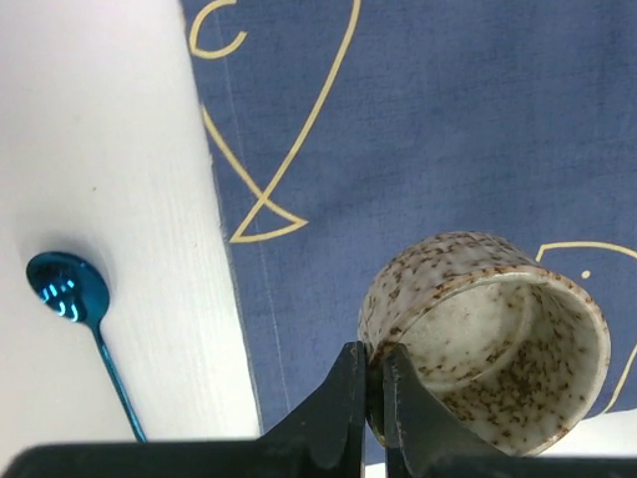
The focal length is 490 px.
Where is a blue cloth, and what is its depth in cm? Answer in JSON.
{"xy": [542, 119], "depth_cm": 33.3}
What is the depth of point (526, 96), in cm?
32.7
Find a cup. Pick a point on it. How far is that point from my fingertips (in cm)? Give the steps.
Where the fingertips would meet: pixel (375, 354), depth ≈ 14.9 cm
Cup: pixel (506, 340), depth ≈ 17.2 cm
Forward = object depth − fingertip depth = 17.2 − 14.9 = 2.3 cm
Right of the fingertips ≈ 4.6 cm
Down from the fingertips ≈ -0.2 cm
Distance = √(forward² + right² + down²) = √(2.3² + 4.6² + (-0.2)²) = 5.1 cm
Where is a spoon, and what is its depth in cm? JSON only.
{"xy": [62, 278], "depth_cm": 28.1}
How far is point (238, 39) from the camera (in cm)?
28.7
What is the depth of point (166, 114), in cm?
29.0
